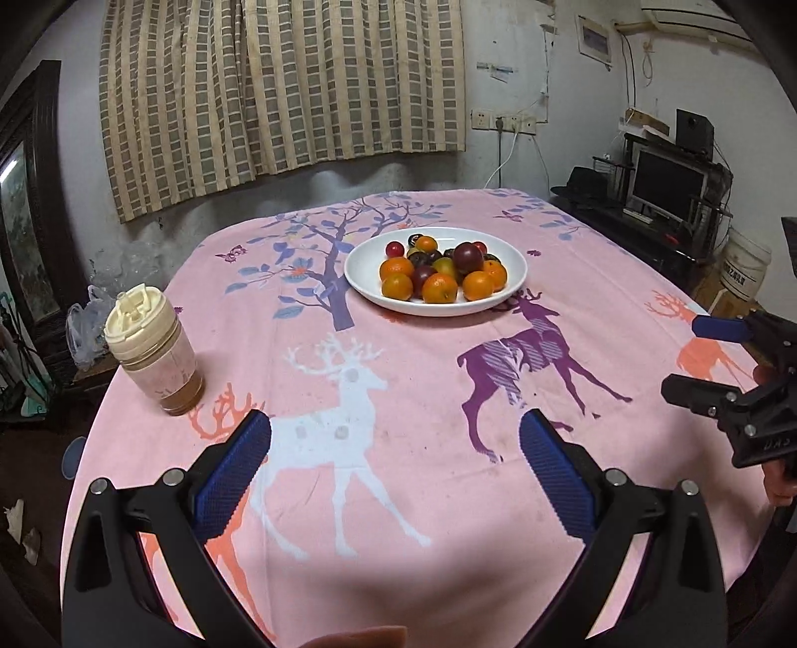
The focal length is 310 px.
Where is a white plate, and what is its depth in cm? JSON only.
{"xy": [363, 261], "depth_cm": 45.0}
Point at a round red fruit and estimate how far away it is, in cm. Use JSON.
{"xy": [394, 248], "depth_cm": 45.7}
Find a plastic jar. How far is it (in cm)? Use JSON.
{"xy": [145, 336], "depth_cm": 20.2}
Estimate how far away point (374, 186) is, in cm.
112.8
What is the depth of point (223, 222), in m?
1.04
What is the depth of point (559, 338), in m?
0.32
